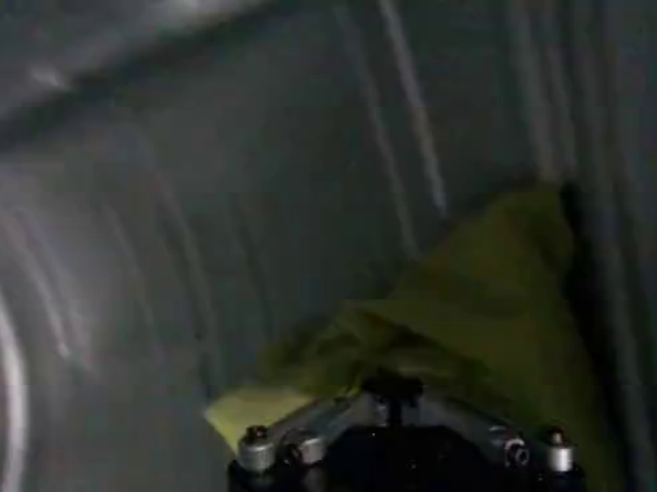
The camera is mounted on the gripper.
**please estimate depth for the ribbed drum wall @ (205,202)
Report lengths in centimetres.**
18.1 centimetres

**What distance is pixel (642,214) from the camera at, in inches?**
5.2 inches

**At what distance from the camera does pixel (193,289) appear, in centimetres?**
19.0 centimetres

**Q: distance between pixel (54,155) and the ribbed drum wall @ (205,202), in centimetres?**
7.4 centimetres

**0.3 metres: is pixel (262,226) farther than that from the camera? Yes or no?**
no

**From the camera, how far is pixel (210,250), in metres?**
0.184 metres

